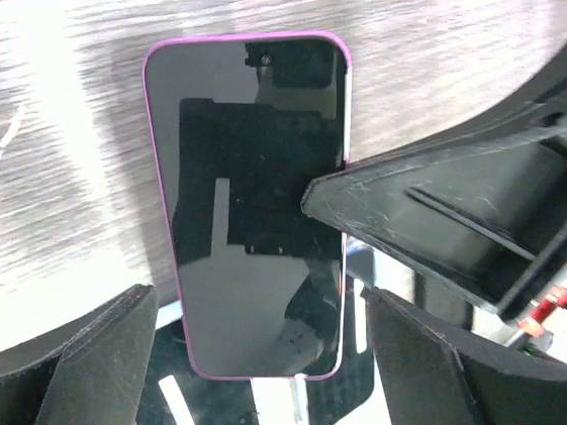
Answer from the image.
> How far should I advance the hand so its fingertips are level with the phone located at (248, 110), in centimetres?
4
